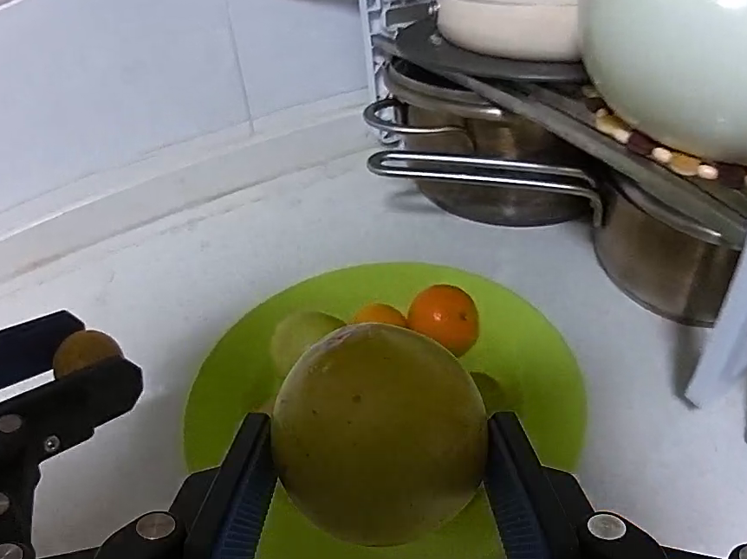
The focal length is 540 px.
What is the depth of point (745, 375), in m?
0.281
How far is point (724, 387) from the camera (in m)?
0.255
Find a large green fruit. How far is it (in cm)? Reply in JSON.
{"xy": [377, 434], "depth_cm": 9.5}
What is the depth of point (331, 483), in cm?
9.6
